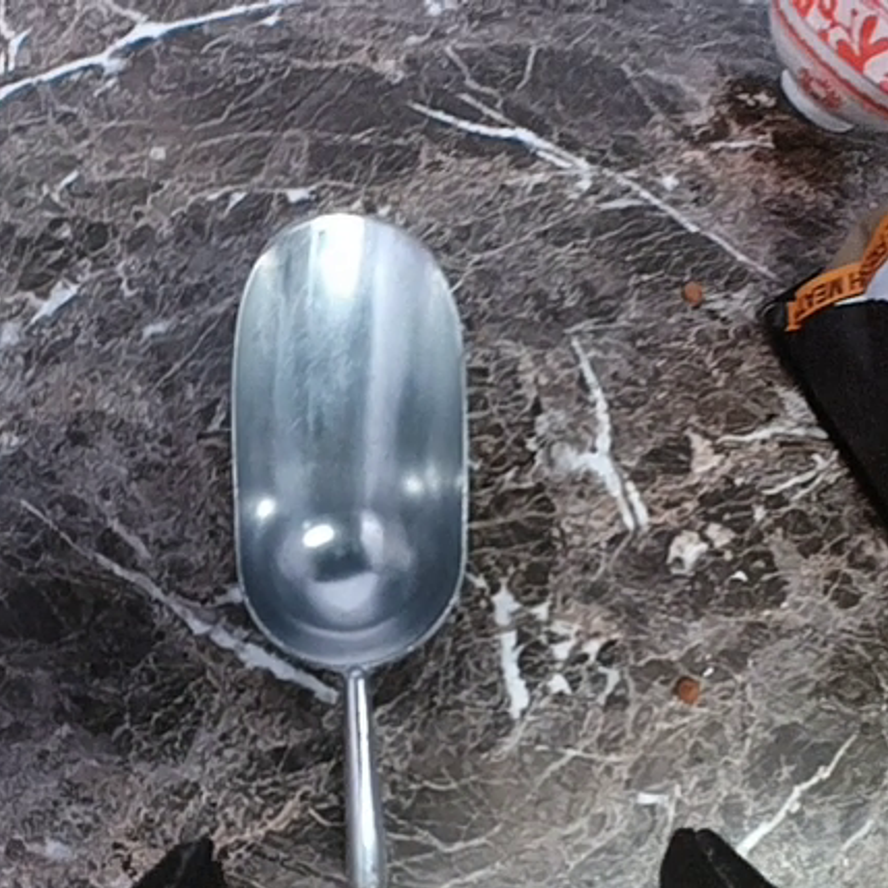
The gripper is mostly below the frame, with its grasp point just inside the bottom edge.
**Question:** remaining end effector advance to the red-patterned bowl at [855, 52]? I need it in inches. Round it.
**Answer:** About 13 in.

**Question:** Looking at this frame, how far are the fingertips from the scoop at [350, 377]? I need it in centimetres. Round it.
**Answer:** About 12 cm.

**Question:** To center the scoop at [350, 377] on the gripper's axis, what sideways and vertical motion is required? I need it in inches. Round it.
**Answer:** Left by 1 in and up by 2 in.

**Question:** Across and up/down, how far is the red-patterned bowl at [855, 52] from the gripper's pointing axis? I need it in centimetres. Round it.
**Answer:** Right by 24 cm and up by 20 cm.

